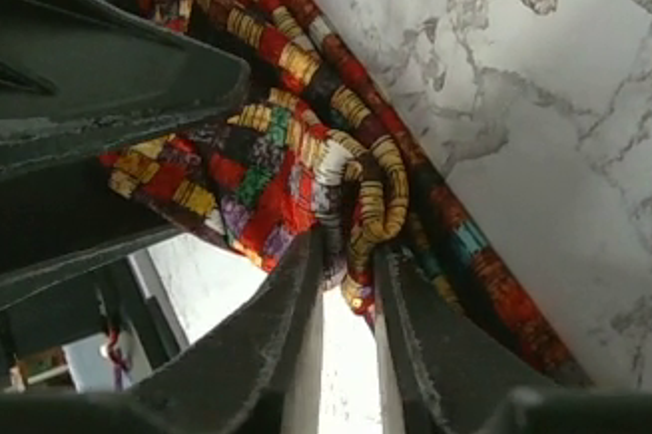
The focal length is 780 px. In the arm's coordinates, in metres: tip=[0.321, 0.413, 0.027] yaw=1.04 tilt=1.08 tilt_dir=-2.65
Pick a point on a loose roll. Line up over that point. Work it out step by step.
Loose roll: at (294, 152)
Spot straight below the gripper: (349, 249)
Error right in the picture ≈ -0.014 m
Error up in the picture ≈ 0.016 m
Picture right, in the arm's axes = (cos(yaw), sin(yaw)) = (cos(1.04), sin(1.04)) = (0.506, 0.862)
Picture up, in the arm's axes = (-sin(yaw), cos(yaw)) = (-0.862, 0.506)
Move = error right × picture right + error up × picture up = -0.014 × (0.506, 0.862) + 0.016 × (-0.862, 0.506) = (-0.021, -0.004) m
Goal = tip + move = (0.321, 0.413) + (-0.021, -0.004) = (0.300, 0.409) m
Distance to move = √((-0.021)² + (-0.004)²) = 0.021 m
Lined up already (within 0.02 m)? 0.021 ≥ 0.02, so no
